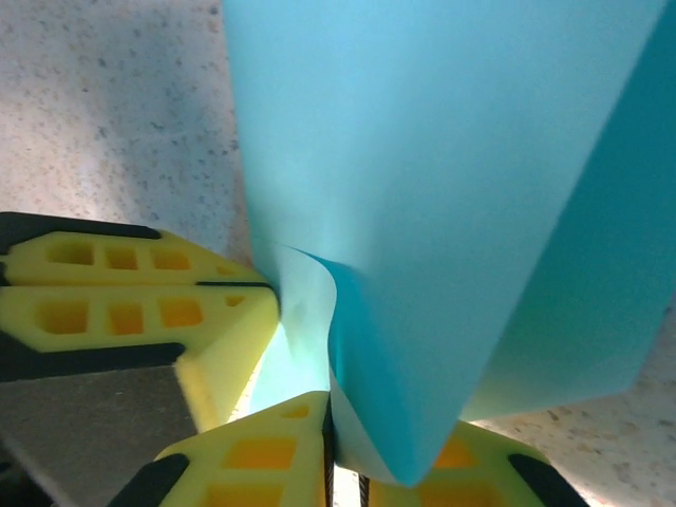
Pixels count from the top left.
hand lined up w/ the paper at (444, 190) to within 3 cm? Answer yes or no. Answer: No
